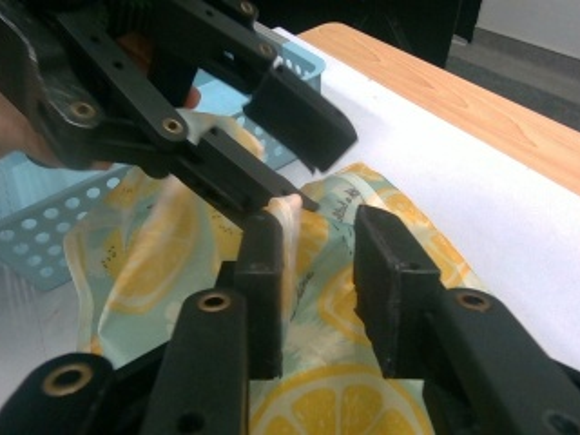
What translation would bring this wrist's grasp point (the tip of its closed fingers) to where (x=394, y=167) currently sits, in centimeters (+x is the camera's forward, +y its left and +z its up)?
(23.9, -8.5, 5.1)

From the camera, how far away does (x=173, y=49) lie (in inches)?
5.90

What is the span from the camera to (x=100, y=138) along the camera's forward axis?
4.04 inches

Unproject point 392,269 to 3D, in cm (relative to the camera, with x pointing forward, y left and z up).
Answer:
(7.8, -2.0, -1.0)

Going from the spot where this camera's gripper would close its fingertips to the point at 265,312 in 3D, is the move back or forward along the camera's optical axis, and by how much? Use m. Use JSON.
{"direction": "back", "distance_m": 0.038}

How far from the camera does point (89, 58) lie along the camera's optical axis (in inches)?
4.14

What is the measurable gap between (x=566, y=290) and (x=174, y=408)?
11.02 inches

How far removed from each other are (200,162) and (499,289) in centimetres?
22.8

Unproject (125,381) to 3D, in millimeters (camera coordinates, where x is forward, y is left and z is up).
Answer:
(61, 26, -26)

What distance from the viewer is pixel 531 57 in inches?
59.78

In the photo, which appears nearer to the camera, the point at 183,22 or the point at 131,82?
the point at 131,82

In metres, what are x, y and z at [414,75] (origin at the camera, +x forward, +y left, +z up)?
(0.482, -0.151, 0.174)

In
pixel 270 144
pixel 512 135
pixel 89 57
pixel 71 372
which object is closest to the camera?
pixel 71 372

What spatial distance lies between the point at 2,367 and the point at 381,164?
1.088 ft

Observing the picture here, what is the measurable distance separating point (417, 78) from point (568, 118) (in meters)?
1.138

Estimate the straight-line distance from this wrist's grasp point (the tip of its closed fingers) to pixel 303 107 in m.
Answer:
0.059

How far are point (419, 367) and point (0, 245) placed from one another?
0.921 ft

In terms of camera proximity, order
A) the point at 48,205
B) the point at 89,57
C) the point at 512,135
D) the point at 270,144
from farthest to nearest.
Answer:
the point at 512,135
the point at 270,144
the point at 48,205
the point at 89,57

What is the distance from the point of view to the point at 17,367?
0.267 meters

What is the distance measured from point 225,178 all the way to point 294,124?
51 millimetres

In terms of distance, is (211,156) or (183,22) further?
(183,22)

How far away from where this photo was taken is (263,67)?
14.9 centimetres

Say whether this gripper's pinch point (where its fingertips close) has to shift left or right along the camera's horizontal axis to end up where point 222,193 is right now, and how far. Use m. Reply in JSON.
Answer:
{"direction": "left", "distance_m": 0.027}

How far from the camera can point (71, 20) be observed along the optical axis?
0.109m

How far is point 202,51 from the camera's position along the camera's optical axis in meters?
0.148

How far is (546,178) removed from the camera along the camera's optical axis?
315 mm

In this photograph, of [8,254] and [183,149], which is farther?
[8,254]
